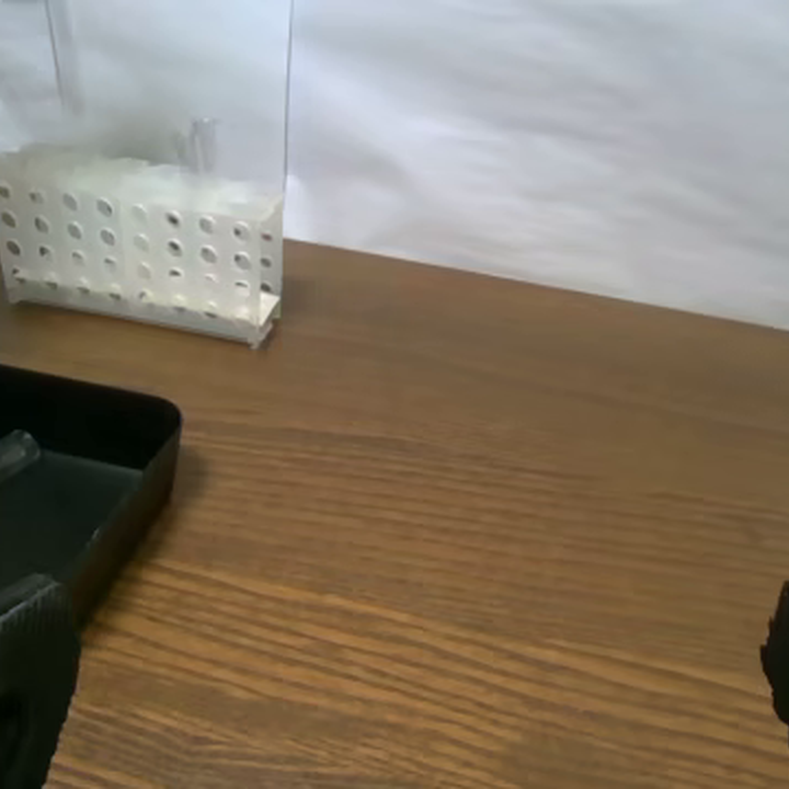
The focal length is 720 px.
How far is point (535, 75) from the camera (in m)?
0.543
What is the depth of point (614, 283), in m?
0.624
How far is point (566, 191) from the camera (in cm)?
58.7
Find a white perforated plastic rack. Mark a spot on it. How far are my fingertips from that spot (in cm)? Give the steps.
Where the fingertips would meet: at (421, 622), depth ≈ 9.9 cm
White perforated plastic rack: at (132, 244), depth ≈ 46.6 cm
Forward = object depth - fingertip depth = 46.6 - 9.9 = 36.7 cm
Right of the fingertips ≈ -18.7 cm
Down from the fingertips ≈ -13.3 cm
Distance = √(forward² + right² + down²) = √(36.7² + (-18.7)² + (-13.3)²) = 43.3 cm
